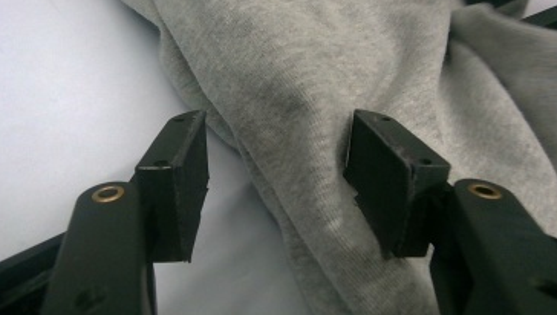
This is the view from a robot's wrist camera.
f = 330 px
- The spot at <219, 133> — depth? I need it in meters. Roughly is fine. Leave out the unit.
= 0.13
- Camera-to-spot at <270, 110> range? I need it in meters. Roughly is fine. Leave out the unit.
= 0.11
- how far is it the spot at <270, 110> to the spot at <267, 231>
I need it in meters. Roughly is fine. Leave out the unit.
= 0.05
- which is deeper the spot at <403, 272> or the spot at <267, 231>
= spot at <267, 231>
- Which sits in front relative to the camera, the spot at <136, 135> or the spot at <375, 311>?
= spot at <375, 311>
- i need the depth for the spot at <416, 110>
I need it in meters. Roughly is fine. Leave out the unit.
= 0.14
- What is the Euclidean distance between the spot at <375, 311> and the spot at <219, 133>? I need it in meters. Roughly is fine. Leave out the unit.
= 0.08
